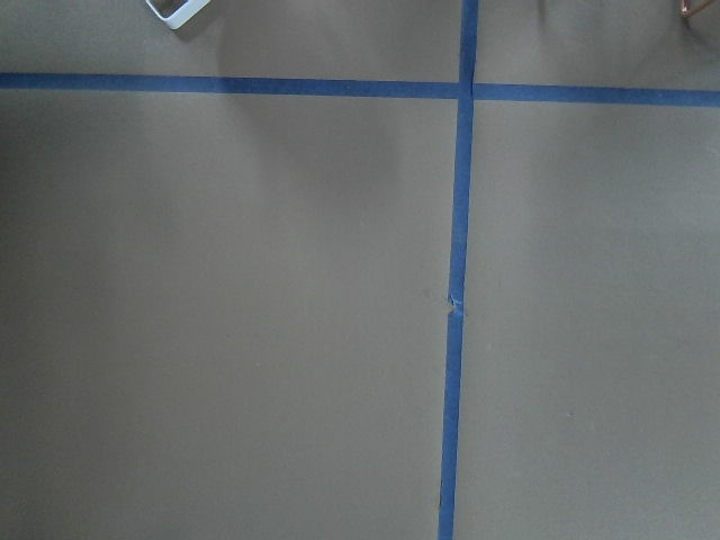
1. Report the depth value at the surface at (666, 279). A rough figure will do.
33 cm.
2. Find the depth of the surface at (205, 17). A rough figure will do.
32 cm.
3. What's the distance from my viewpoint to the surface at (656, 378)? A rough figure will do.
34 cm.
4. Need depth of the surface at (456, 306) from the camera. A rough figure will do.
33 cm.
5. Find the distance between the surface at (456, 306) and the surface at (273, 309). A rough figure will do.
12 cm.
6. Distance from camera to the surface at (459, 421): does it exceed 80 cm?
No.
